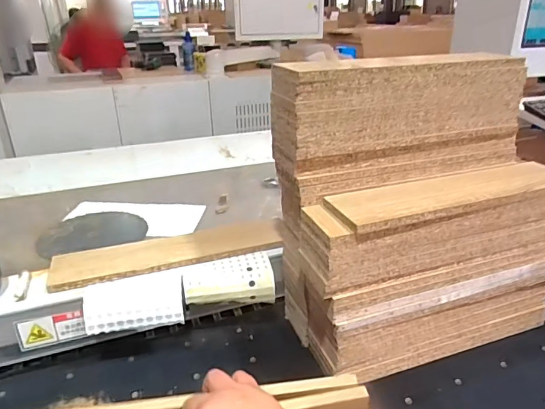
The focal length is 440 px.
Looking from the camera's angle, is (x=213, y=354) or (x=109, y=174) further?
(x=109, y=174)

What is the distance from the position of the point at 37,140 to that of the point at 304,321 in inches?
76.02

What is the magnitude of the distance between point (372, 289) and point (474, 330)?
0.700 ft

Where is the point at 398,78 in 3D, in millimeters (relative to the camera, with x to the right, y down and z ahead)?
(163, -164, 567)

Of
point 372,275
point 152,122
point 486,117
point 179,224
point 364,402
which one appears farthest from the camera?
point 152,122

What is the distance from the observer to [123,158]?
1.145m

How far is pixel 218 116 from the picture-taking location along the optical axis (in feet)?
7.853

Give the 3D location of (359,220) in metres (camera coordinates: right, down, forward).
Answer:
(0.103, 0.019, 0.518)

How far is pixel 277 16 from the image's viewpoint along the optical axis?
2.622m

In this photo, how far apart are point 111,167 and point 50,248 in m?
0.389

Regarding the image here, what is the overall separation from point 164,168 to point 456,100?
705mm

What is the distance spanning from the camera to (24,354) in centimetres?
62.3

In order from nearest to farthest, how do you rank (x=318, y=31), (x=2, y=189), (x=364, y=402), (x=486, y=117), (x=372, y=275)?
(x=364, y=402) < (x=372, y=275) < (x=486, y=117) < (x=2, y=189) < (x=318, y=31)

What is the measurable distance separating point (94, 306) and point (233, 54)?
2.132 m

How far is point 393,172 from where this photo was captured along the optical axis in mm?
621

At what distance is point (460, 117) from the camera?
0.627 m

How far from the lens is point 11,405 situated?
59.9 centimetres

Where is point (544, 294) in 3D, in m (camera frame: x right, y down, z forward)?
(0.427, 0.141, 0.676)

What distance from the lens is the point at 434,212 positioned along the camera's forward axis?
541 mm

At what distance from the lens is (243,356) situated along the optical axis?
2.193ft

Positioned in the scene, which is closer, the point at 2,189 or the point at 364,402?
the point at 364,402

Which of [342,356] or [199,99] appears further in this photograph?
[199,99]

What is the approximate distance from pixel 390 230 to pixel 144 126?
1989 millimetres
